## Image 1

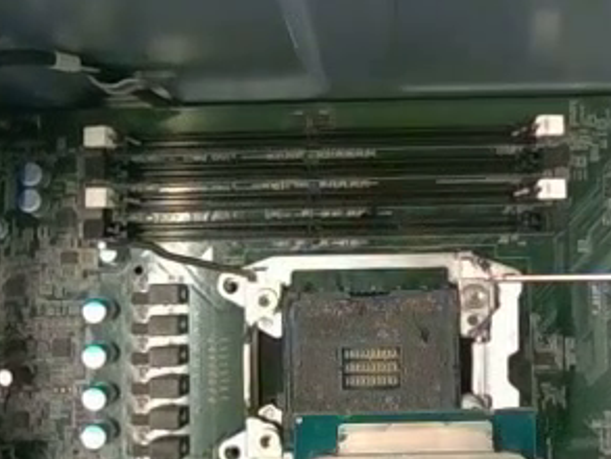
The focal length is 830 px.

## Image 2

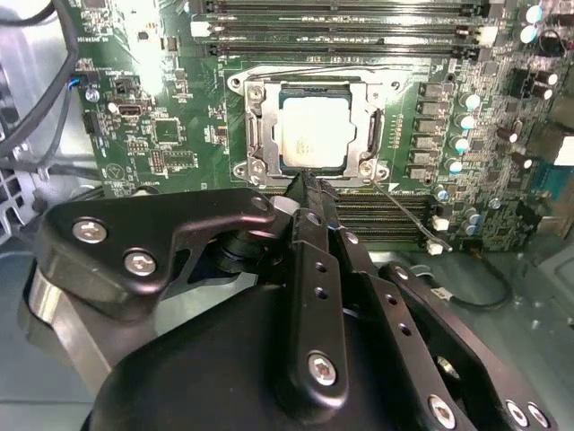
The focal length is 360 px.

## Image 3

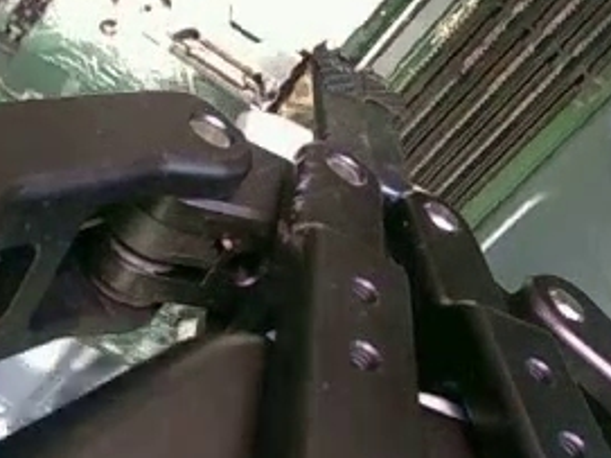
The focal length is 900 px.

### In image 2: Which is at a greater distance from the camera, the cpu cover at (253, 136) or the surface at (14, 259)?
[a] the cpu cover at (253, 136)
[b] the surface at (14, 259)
b

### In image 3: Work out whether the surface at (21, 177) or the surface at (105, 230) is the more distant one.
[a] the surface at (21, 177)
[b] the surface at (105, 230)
b

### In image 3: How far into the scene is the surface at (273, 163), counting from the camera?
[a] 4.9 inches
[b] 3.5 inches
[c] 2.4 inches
a

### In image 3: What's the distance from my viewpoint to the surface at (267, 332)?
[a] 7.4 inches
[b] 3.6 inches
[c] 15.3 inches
b

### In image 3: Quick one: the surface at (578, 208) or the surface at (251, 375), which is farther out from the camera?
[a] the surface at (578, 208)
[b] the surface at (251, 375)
a

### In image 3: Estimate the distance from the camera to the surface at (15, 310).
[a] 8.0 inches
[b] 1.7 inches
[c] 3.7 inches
c

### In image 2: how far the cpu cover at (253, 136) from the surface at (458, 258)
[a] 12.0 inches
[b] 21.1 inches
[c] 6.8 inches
c

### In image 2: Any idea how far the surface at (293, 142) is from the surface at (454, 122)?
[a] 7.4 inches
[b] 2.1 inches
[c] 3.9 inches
c

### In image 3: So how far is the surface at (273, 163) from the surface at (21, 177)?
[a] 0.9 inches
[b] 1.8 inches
b

